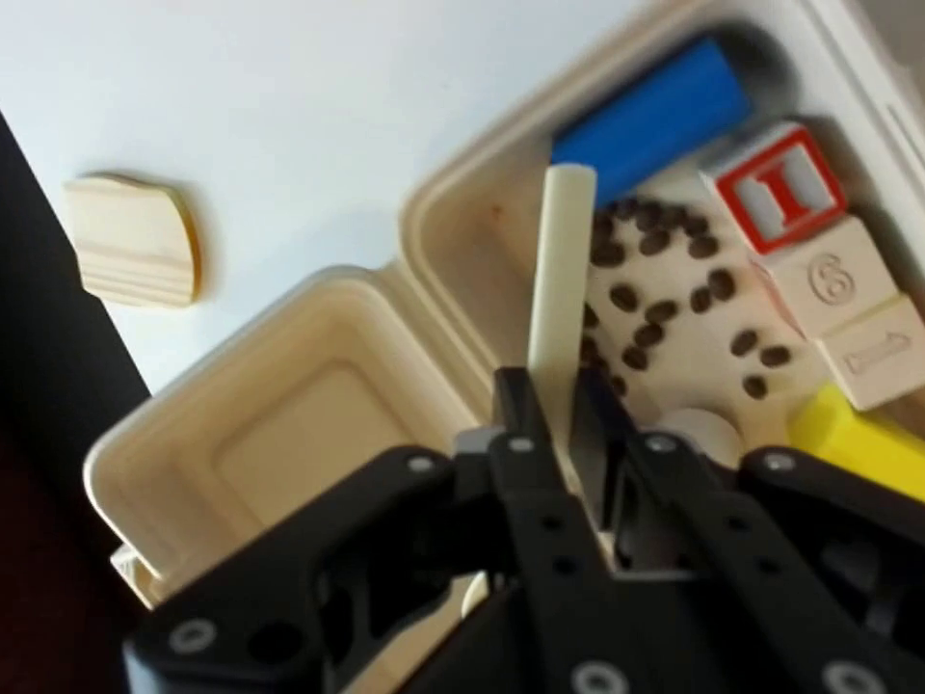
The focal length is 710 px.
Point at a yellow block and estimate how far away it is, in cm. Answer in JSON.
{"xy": [901, 454], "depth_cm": 24.6}
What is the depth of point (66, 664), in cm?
85.7
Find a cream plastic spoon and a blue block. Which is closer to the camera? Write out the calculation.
Cream plastic spoon: pixel (565, 252), depth ≈ 16.1 cm
Blue block: pixel (649, 121), depth ≈ 22.5 cm
Compare the depths: 16.1 < 22.5
Closer: cream plastic spoon
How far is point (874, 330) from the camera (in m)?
0.231
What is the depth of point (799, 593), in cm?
8.3
